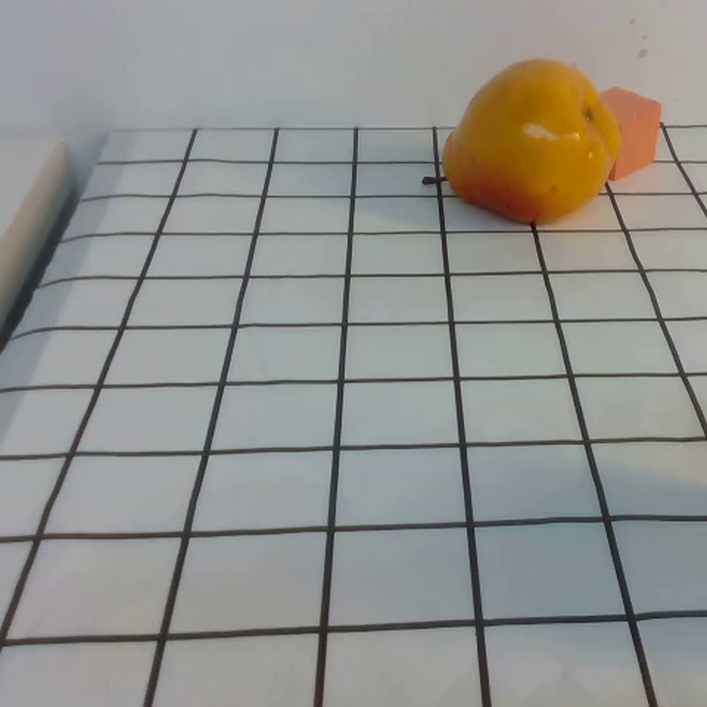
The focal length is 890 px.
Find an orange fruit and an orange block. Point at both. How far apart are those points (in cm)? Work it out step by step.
Orange fruit: pixel (530, 140), depth ≈ 44.4 cm
Orange block: pixel (629, 131), depth ≈ 51.1 cm
Offset across the image ≈ 6.4 cm
Depth offset = 51.1 - 44.4 = 6.7 cm
Distance = sqrt(offset across the image^2 + depth offset^2) = sqrt(6.4^2 + 6.7^2) = 9.3 cm
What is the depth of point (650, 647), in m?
0.29
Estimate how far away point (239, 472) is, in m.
0.34
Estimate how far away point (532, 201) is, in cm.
46.4
